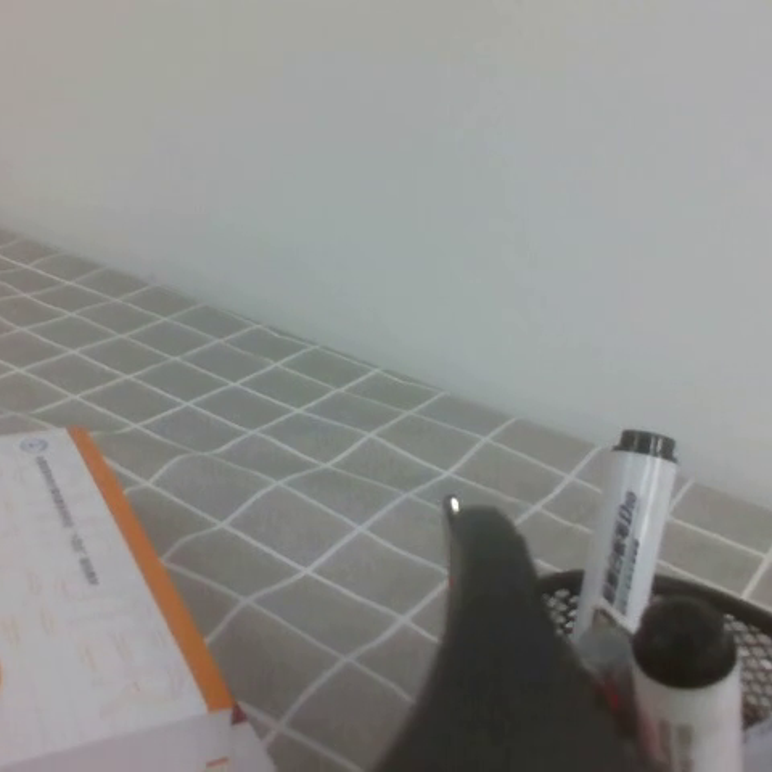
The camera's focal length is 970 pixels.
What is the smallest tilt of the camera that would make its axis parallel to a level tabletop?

about 25°

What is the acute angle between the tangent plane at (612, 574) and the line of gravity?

about 16°

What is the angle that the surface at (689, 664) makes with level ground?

about 52°

